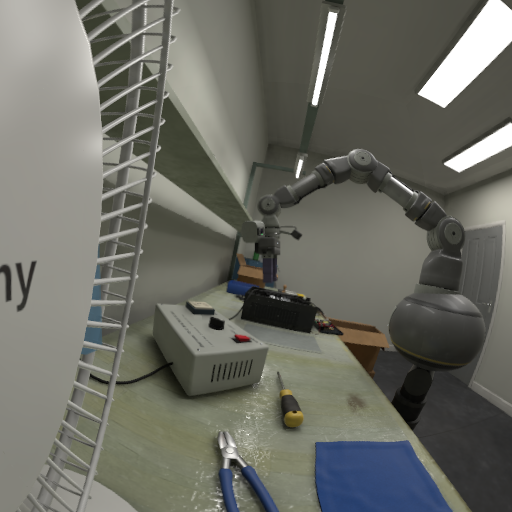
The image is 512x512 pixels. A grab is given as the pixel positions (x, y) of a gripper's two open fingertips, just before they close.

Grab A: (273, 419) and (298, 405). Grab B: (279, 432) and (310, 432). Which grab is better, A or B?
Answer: A

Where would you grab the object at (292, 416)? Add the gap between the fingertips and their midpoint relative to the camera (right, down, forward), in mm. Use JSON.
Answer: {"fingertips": [[269, 412], [305, 412]], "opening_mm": 72, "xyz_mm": [58, 284, 331]}

